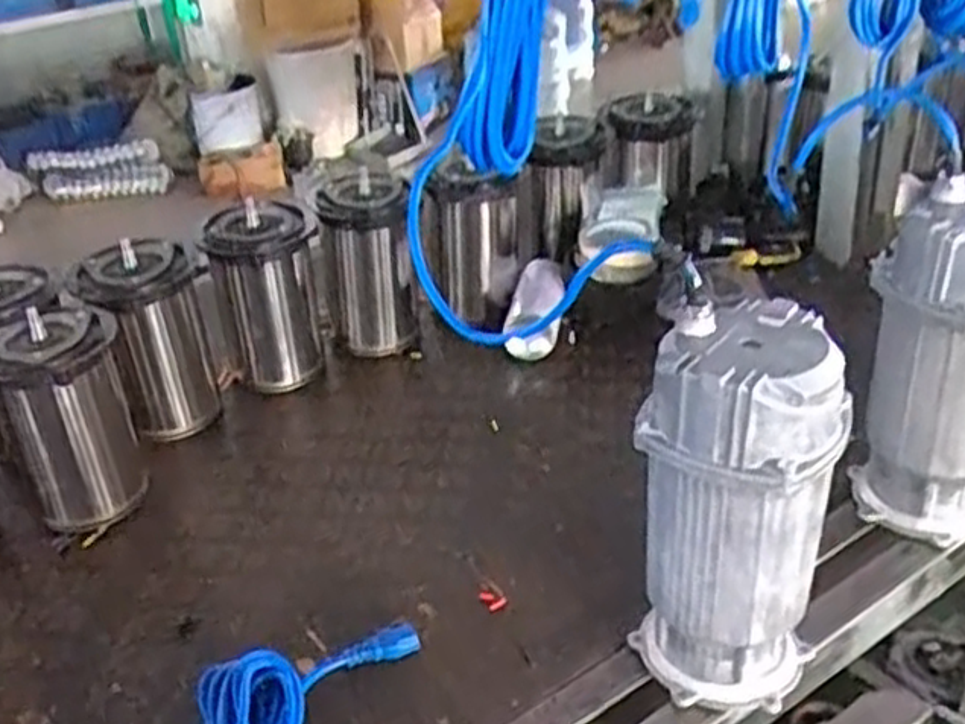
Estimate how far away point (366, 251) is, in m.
1.23
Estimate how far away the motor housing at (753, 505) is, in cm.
75.4
